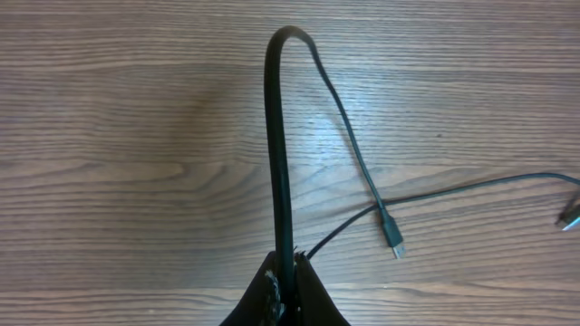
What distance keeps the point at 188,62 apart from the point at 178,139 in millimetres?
69

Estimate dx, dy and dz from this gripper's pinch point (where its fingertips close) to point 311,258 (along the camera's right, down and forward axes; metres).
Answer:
(0.021, 0.060, 0.194)

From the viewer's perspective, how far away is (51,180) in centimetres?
26.4

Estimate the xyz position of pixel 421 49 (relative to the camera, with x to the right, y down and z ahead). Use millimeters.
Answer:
(121, -106, 270)

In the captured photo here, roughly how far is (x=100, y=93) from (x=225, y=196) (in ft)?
0.465

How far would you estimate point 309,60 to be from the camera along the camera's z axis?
26.5 centimetres

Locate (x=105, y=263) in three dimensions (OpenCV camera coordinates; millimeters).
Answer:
(-176, 95, 277)

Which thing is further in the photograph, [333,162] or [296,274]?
[333,162]

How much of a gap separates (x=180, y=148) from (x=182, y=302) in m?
0.150

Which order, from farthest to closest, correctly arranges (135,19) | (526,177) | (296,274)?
1. (526,177)
2. (135,19)
3. (296,274)

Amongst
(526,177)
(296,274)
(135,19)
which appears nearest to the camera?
(296,274)

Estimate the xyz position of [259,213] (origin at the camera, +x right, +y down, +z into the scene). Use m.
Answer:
(-0.030, 0.047, 0.280)

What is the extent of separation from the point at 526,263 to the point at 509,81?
0.190 meters

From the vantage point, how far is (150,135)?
0.867 ft

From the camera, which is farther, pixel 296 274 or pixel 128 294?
pixel 128 294

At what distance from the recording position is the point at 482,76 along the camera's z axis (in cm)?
27.8

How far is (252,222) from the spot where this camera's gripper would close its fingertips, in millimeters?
190

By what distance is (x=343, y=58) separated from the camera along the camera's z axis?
267 millimetres

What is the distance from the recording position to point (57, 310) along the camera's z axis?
0.916 feet

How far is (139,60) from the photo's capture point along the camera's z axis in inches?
10.06

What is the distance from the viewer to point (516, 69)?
27.9 cm

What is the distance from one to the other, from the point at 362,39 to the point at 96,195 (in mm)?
281

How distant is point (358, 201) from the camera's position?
285mm

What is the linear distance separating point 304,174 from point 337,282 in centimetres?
11.6

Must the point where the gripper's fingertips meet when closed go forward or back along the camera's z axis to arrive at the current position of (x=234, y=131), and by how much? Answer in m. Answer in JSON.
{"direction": "forward", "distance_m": 0.174}

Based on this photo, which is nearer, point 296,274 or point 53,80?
point 296,274

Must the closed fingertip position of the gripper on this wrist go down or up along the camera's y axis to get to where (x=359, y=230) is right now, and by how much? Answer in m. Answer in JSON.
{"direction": "down", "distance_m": 0.032}
